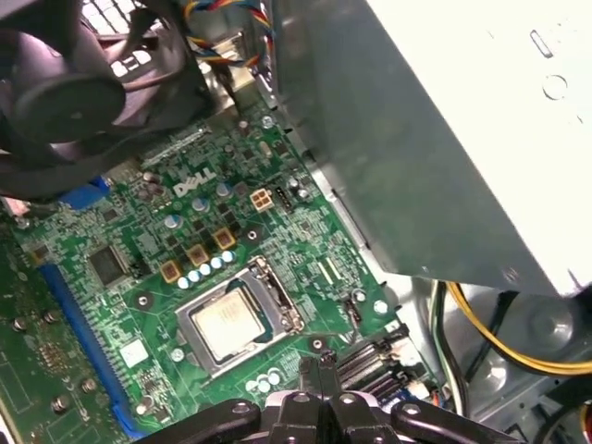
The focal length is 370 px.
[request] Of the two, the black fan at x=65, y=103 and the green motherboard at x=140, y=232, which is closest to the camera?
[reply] black fan
